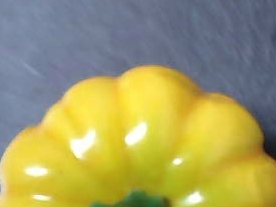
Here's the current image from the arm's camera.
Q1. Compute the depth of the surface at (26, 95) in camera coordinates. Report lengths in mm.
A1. It's about 190 mm away.

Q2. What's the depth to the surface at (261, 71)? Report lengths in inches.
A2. About 7.0 in from the camera.

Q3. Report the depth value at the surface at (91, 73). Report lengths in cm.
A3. The camera is 18.9 cm from the surface at (91, 73).

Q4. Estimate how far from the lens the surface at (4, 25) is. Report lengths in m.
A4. Looks like 0.199 m.

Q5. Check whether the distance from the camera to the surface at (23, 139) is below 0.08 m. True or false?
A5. false

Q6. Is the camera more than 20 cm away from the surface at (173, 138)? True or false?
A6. false

